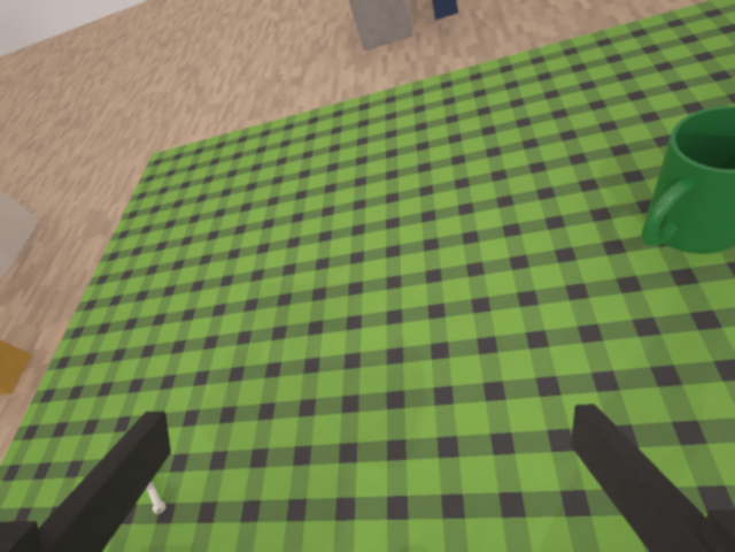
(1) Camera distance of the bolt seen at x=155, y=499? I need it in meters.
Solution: 0.368 meters
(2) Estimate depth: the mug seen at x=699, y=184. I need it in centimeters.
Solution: 30.9 centimeters
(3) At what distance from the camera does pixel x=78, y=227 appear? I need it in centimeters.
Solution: 206.9 centimeters
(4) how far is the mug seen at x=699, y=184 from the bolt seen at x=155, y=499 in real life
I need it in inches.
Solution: 19.3 inches
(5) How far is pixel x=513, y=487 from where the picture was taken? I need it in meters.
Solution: 0.301 meters
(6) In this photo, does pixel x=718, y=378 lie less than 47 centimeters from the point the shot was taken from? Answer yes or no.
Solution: yes
